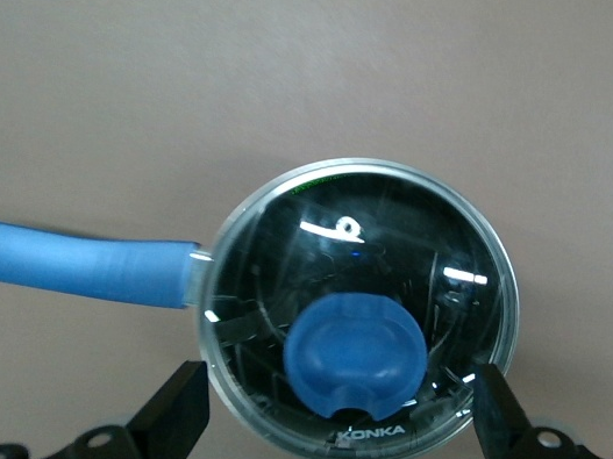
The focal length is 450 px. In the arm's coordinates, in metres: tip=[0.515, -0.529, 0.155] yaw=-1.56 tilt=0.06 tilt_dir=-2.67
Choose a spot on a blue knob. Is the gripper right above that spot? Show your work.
Blue knob: at (354, 352)
Spot straight below the gripper: (344, 345)
Error right in the image ≈ 0.004 m
Error up in the image ≈ -0.003 m
Image right, in the arm's axes = (cos(yaw), sin(yaw)) = (cos(-1.56), sin(-1.56)) = (0.011, -1.000)
Image up, in the arm's axes = (-sin(yaw), cos(yaw)) = (1.000, 0.011)
Move = error right · image right + error up · image up = 0.004 · (0.011, -1.000) + (-0.003) · (1.000, 0.011) = (-0.003, -0.004) m
Target = tip + move = (0.515, -0.529) + (-0.003, -0.004) = (0.512, -0.533) m
Length of the move = √((-0.003)² + (-0.004)²) = 0.005 m
Lined up (within 0.02 m)? 0.005 < 0.02, so yes
